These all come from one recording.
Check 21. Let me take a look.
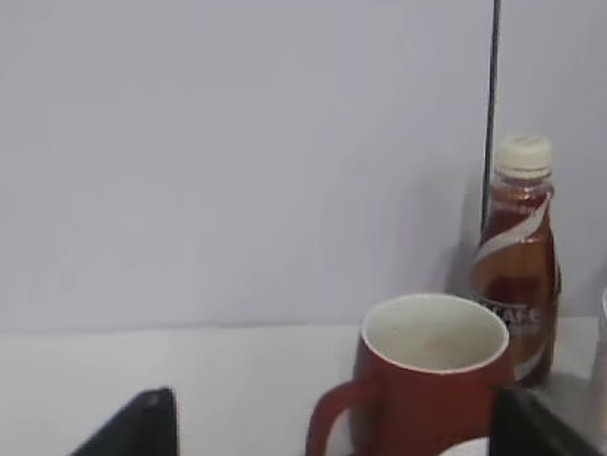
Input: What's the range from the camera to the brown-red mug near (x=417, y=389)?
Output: 35.0 cm
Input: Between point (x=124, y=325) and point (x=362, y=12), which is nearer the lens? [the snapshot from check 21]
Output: point (x=362, y=12)
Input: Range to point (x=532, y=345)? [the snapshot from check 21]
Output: 45.0 cm
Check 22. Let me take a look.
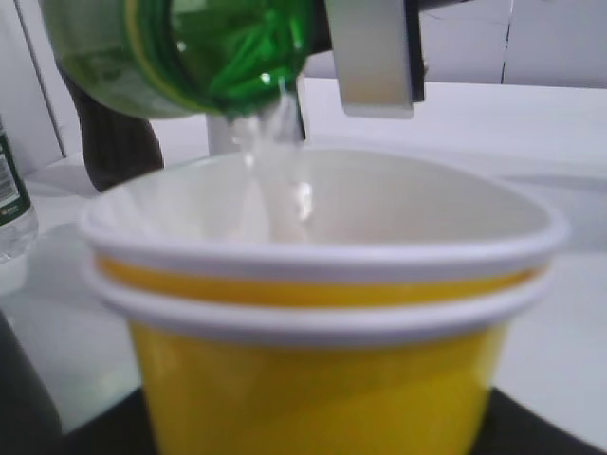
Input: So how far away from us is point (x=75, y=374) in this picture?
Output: 21.0 cm
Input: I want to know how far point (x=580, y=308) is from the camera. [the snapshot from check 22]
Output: 22.6 cm
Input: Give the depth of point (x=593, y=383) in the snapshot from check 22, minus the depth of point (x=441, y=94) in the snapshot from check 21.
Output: -30.3 cm
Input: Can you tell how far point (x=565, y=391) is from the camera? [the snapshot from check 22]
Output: 18.6 cm
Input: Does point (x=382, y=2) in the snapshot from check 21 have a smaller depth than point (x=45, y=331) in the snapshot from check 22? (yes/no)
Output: no
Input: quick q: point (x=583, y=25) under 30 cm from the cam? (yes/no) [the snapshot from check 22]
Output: no
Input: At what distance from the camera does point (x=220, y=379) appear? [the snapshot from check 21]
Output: 48.2 cm
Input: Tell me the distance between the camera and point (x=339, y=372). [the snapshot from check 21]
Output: 48.8 cm
